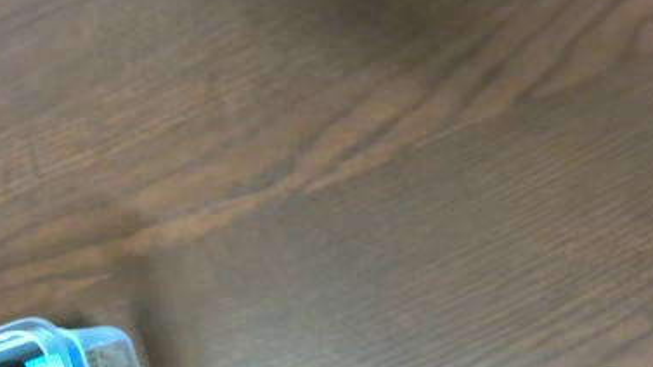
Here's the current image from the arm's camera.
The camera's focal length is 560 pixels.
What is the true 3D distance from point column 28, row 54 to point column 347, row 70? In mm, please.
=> 232mm.
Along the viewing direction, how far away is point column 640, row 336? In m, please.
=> 0.325m.
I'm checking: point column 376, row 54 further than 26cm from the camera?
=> Yes.
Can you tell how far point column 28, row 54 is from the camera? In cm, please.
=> 40.3cm.
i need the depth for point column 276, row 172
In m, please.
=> 0.367m.
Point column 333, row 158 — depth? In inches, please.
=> 14.3in.
